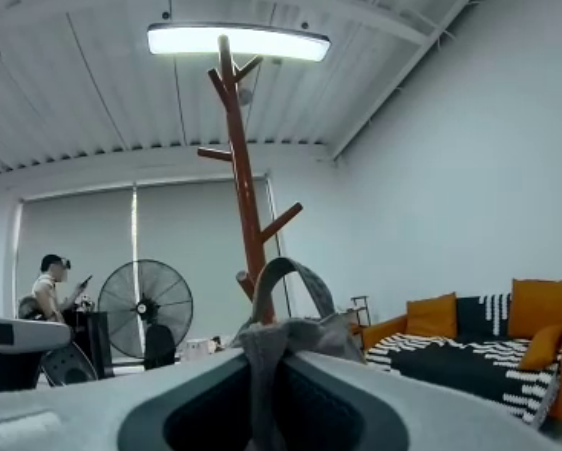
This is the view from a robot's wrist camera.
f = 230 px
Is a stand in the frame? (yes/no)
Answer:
yes
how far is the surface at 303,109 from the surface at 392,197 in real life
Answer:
The estimated distance from the surface at 303,109 to the surface at 392,197 is 1.36 metres.
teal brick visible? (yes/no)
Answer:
no
